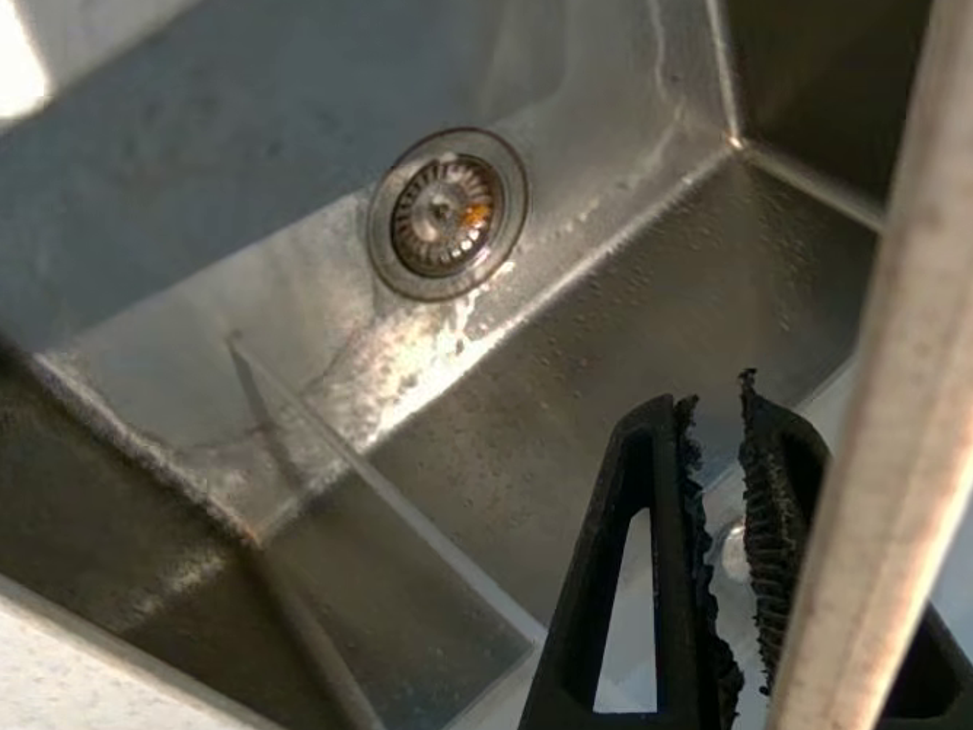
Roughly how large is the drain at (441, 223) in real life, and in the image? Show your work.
True size ≈ 11.5 cm
Edge pixels: (406, 295), (487, 133)
Size in the image = √((487 − 406)² + (295 − 133)²) = 181 px
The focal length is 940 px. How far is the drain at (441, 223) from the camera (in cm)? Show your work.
Depth = focal length × true size / size in the image = 940 × 11.5 / 181 = 59.7 cm
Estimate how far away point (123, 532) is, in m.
0.456
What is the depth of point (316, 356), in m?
0.591
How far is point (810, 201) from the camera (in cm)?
69.1
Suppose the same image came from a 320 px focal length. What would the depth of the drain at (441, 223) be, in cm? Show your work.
Depth = focal length × true size / size in the image = 320 × 11.5 / 181 = 20.3 cm
